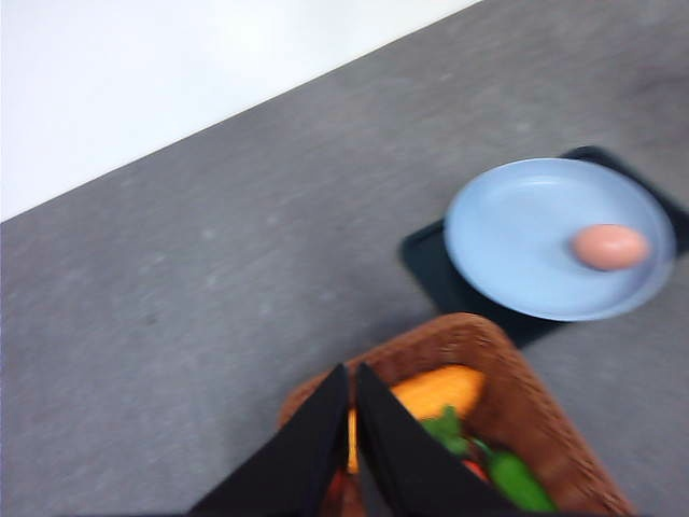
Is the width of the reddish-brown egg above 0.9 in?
yes
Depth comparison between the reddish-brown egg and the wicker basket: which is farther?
the reddish-brown egg
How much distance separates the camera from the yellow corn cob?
roughly 15.5 in
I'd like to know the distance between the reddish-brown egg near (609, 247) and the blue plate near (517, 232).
roughly 3.8 in
